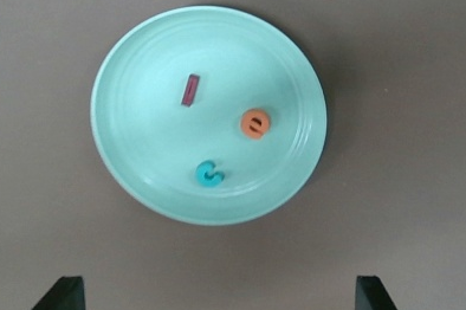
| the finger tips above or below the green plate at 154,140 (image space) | Below. |
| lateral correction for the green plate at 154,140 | Left. |
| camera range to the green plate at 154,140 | 40.8 cm. |
